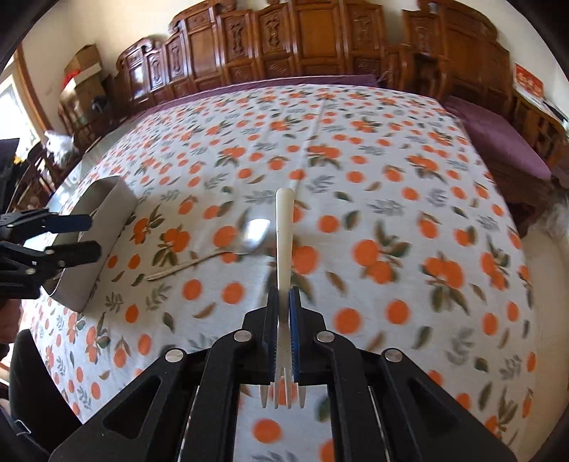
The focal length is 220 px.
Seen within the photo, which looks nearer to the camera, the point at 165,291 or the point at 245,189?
the point at 165,291

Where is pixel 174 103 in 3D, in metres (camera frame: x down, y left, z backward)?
(-0.892, 0.710, -1.095)

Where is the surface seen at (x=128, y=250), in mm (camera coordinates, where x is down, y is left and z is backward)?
(14, 201, -232)

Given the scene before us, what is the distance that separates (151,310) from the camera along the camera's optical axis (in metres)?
0.180

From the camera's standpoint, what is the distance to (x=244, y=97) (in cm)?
48.7

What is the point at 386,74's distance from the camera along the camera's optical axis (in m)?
0.681

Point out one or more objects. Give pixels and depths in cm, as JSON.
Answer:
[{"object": "holder", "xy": [107, 213], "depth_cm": 22.7}, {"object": "metal fork", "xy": [284, 242], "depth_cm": 13.3}]

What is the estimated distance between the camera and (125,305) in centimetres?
18.7

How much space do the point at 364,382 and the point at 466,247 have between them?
19.7 cm

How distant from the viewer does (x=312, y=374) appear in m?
0.066

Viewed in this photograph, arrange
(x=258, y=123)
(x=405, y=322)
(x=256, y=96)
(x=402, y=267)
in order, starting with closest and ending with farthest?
(x=405, y=322) → (x=402, y=267) → (x=258, y=123) → (x=256, y=96)

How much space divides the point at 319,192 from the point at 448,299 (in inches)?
6.67

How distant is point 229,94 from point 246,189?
48.7cm

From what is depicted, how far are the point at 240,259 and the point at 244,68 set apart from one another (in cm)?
129.3

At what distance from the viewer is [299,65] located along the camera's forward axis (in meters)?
0.898

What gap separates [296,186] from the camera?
0.801 ft

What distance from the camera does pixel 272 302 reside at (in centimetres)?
10.4
